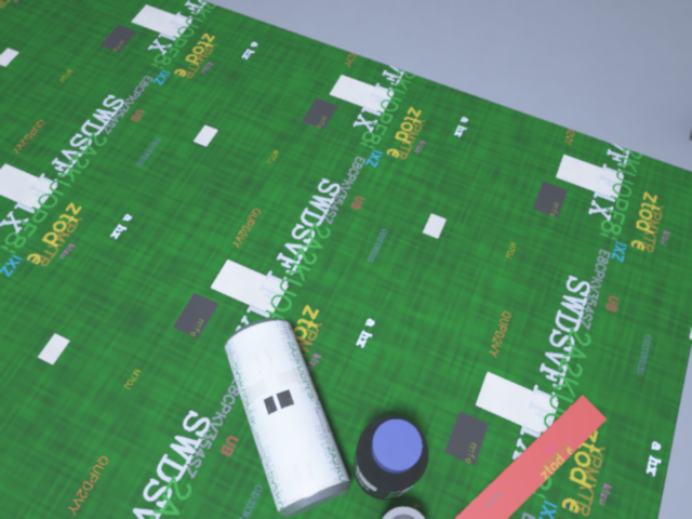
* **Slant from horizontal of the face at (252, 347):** 15 degrees
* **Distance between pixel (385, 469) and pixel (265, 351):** 12.2 cm
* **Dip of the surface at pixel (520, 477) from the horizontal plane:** 0 degrees
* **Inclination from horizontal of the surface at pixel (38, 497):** 0 degrees
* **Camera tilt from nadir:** 27 degrees
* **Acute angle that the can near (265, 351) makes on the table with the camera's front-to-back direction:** 25 degrees
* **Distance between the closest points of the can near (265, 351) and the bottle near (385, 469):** 0.6 cm
